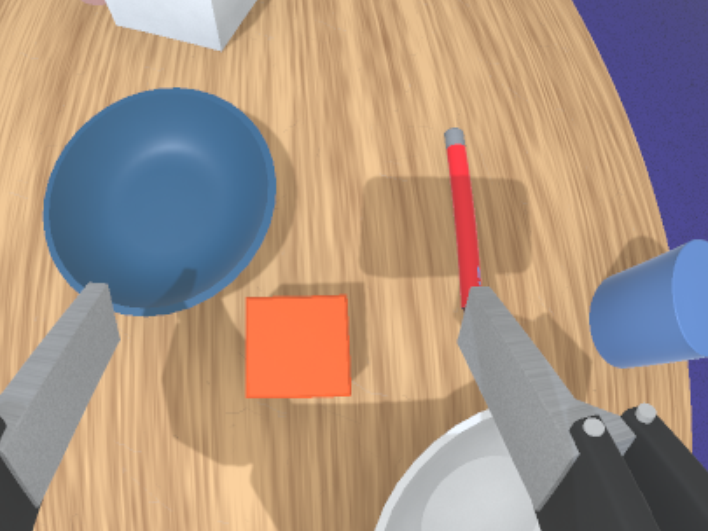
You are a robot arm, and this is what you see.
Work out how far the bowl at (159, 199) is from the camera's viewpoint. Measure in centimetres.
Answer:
16.8 centimetres
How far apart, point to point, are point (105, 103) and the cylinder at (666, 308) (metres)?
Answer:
0.260 metres
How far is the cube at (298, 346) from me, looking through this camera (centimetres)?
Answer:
13.4 centimetres
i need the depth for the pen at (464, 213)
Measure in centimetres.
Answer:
17.8 centimetres
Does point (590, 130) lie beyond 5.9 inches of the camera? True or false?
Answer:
True
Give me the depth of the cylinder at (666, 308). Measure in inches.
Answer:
5.2 inches
